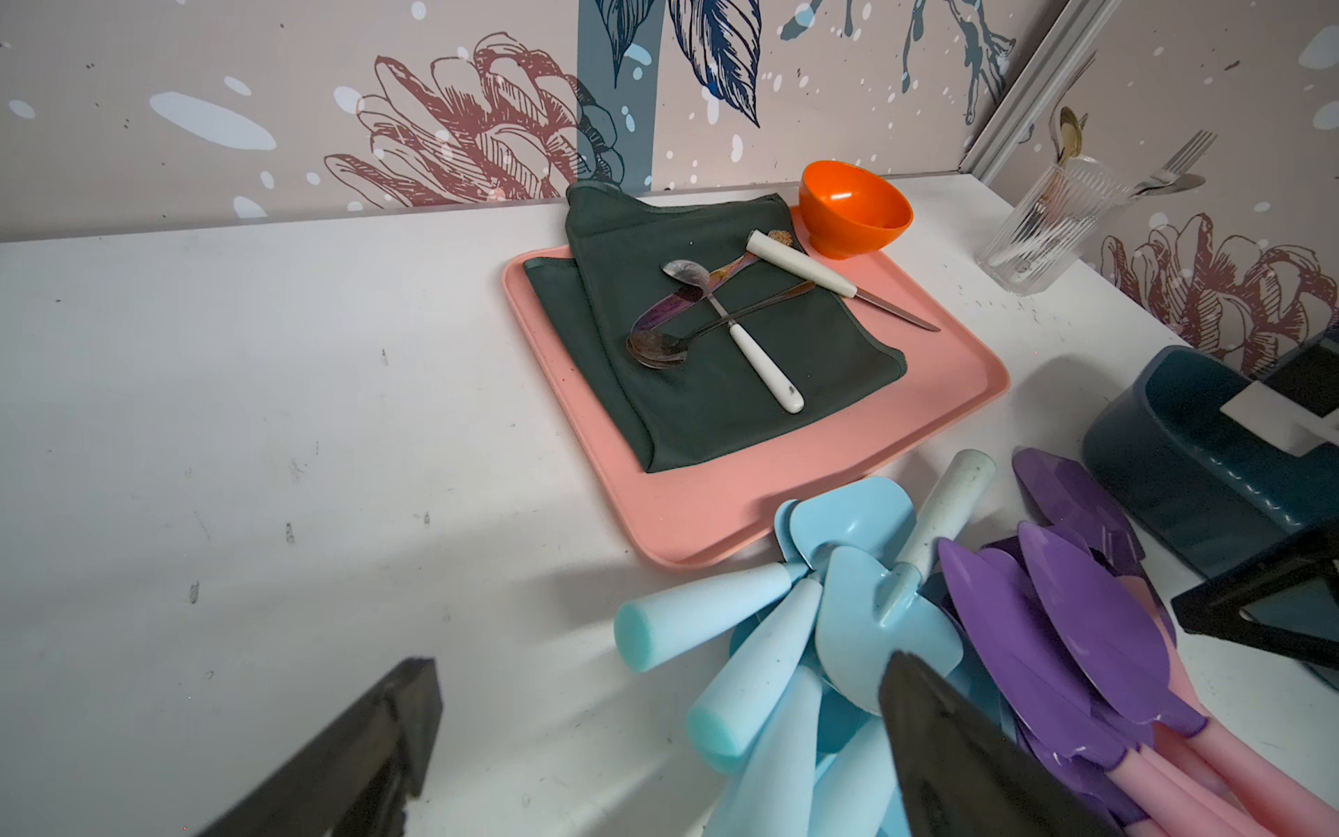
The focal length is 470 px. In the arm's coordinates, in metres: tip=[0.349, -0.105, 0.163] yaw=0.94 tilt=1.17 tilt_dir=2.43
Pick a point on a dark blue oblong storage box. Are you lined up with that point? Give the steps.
Dark blue oblong storage box: pixel (1206, 483)
Where the gripper would land if it went straight down: (596, 759)
Error right in the image ~ 0.385 m
Error up in the image ~ 0.140 m
Image right, in the arm's axes = (cos(yaw), sin(yaw)) = (cos(0.94), sin(0.94)) = (0.590, 0.808)
Image up, in the arm's axes = (-sin(yaw), cos(yaw)) = (-0.808, 0.590)
Move = error right * image right + error up * image up = 0.385 * (0.590, 0.808) + 0.140 * (-0.808, 0.590) = (0.114, 0.394) m
Target = tip + move = (0.349, -0.105) + (0.114, 0.394) = (0.463, 0.289) m
Length of the move = sqrt(0.114**2 + 0.394**2) = 0.410 m
Lined up (within 0.02 m)? 0.410 >= 0.02, so no
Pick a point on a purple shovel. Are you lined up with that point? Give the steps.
Purple shovel: pixel (1109, 632)
Where the gripper would land if it went straight down: (596, 759)
Error right in the image ~ 0.279 m
Error up in the image ~ 0.056 m
Image right, in the arm's axes = (cos(yaw), sin(yaw)) = (cos(0.94), sin(0.94)) = (0.590, 0.808)
Image up, in the arm's axes = (-sin(yaw), cos(yaw)) = (-0.808, 0.590)
Move = error right * image right + error up * image up = 0.279 * (0.590, 0.808) + 0.056 * (-0.808, 0.590) = (0.119, 0.258) m
Target = tip + move = (0.349, -0.105) + (0.119, 0.258) = (0.468, 0.153) m
Length of the move = sqrt(0.119**2 + 0.258**2) = 0.284 m
Lined up (within 0.02 m)? 0.284 >= 0.02, so no
